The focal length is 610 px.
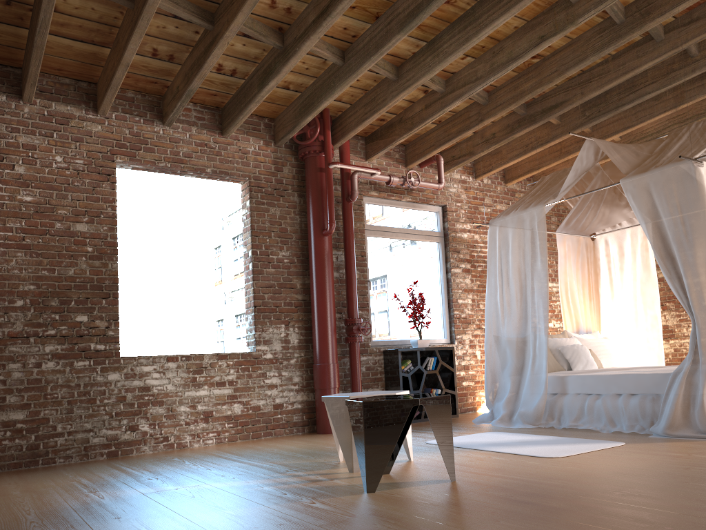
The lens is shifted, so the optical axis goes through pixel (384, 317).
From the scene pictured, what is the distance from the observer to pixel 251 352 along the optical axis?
20.2 ft

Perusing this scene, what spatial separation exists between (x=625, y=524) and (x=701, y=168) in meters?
3.32

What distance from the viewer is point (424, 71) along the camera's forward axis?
5.38 m

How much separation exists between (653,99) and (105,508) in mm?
6622

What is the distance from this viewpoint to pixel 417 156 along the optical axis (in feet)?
24.1

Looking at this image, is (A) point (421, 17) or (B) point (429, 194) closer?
(A) point (421, 17)

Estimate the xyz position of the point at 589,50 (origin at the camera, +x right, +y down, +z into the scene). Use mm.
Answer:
(1806, -2345, 5348)

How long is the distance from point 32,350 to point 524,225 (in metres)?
4.57

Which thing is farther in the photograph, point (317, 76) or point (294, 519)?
point (317, 76)

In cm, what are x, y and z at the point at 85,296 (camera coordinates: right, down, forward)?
(-261, -19, 533)

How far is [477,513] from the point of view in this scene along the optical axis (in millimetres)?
2691

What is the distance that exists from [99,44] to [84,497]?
3606mm

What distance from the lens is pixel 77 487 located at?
3.94 metres

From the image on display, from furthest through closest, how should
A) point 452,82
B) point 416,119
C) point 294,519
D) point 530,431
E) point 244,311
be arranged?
point 244,311 → point 416,119 → point 452,82 → point 530,431 → point 294,519

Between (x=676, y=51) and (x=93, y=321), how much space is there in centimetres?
564

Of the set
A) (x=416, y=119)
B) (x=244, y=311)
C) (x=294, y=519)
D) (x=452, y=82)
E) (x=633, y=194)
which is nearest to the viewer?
(x=294, y=519)

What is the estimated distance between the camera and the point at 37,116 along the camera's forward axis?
5.25 meters

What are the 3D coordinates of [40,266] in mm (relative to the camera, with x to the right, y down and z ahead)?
(-2911, -432, 5158)

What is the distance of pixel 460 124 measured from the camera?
672 centimetres

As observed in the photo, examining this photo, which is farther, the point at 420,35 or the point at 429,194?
the point at 429,194

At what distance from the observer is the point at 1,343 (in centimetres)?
494

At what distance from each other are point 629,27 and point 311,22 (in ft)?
8.60

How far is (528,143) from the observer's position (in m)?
7.45
